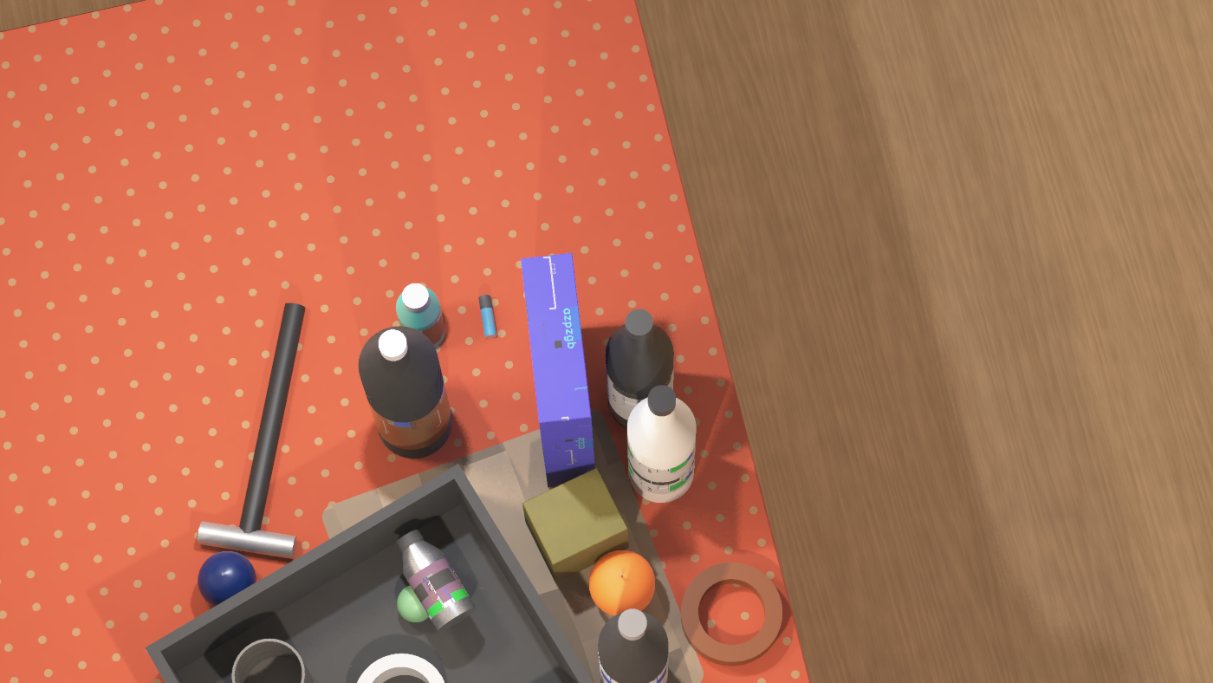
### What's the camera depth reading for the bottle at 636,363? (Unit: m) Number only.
3.29

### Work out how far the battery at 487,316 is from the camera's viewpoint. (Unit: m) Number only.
3.53

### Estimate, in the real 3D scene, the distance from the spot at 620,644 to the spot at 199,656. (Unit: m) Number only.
0.53

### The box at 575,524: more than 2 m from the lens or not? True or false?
true

